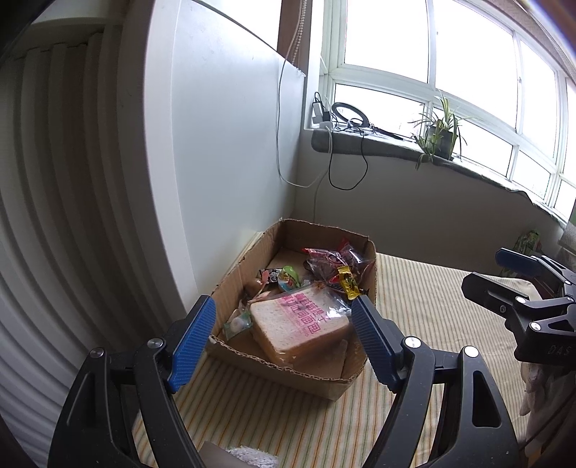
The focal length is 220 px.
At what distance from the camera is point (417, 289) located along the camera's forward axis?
0.34 metres

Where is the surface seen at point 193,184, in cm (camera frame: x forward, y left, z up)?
(23.2, 10.2, 6.2)

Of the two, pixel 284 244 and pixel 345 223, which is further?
pixel 345 223

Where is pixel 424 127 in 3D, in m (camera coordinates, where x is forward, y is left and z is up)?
(0.646, -0.543, 0.432)

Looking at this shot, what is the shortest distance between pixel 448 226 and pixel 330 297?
734 millimetres

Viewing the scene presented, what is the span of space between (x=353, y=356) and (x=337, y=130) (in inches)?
28.80

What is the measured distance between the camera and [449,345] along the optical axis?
233 mm

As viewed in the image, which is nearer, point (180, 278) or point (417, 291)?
point (180, 278)

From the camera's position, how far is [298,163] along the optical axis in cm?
76.1

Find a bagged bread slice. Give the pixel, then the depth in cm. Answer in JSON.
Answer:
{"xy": [302, 328], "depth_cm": 22.1}

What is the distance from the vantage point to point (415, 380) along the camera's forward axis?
0.163 ft

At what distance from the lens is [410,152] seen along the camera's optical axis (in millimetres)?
625

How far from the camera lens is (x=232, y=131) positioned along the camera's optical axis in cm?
28.6

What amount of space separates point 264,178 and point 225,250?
0.20m

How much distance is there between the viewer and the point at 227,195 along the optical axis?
323 millimetres

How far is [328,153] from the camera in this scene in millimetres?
712

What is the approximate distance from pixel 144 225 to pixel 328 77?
57.27 inches

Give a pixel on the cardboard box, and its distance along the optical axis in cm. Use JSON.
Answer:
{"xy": [252, 274], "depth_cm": 31.9}

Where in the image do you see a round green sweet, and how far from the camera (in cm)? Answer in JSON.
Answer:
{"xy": [289, 277], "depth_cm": 31.6}

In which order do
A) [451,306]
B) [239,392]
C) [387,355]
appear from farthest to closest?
[451,306] → [239,392] → [387,355]
